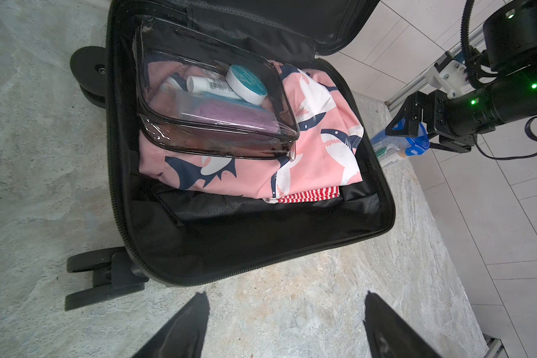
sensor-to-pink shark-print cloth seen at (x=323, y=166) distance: 30.4 centimeters.
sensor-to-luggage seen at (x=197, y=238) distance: 23.7 centimeters.
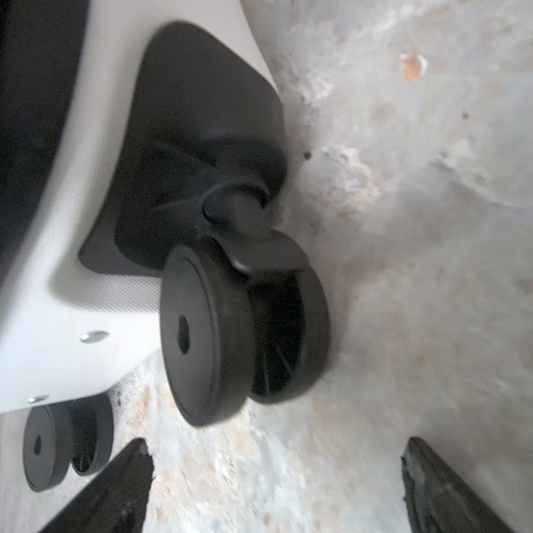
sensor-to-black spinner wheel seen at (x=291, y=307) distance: 11.4 centimeters.
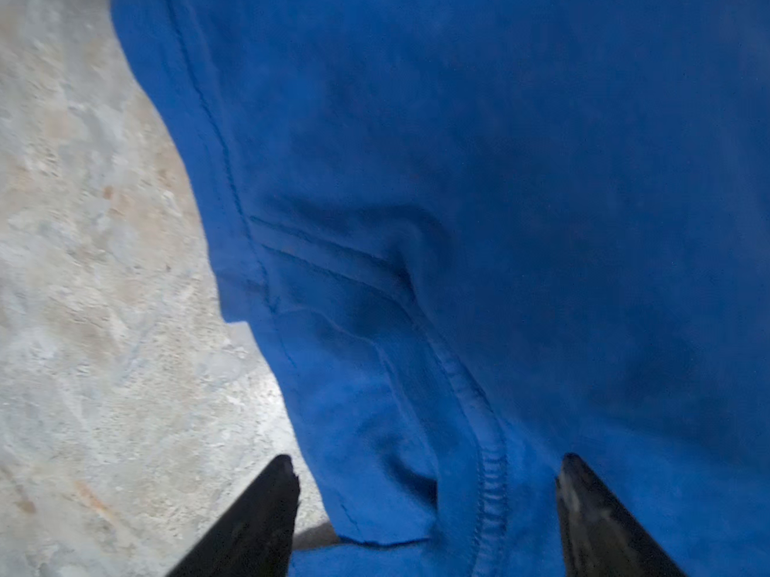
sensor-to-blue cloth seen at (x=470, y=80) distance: 11.2 centimeters.
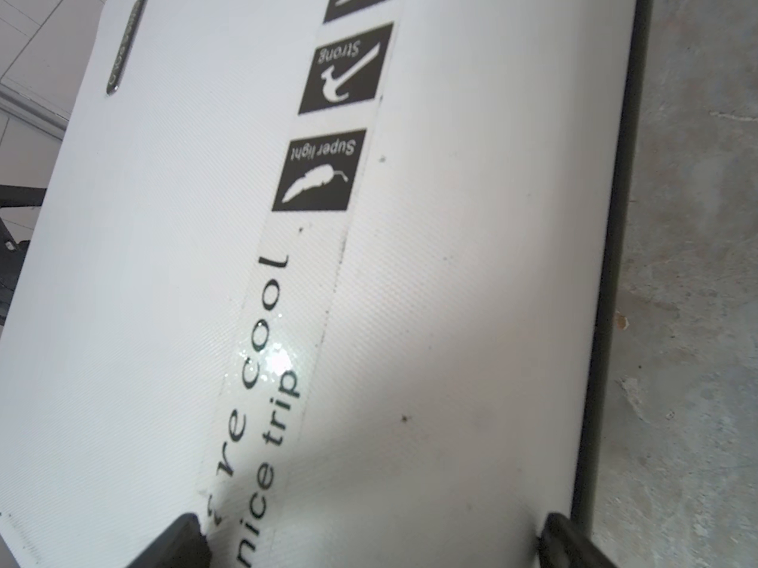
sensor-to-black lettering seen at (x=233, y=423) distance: 9.8 centimeters.
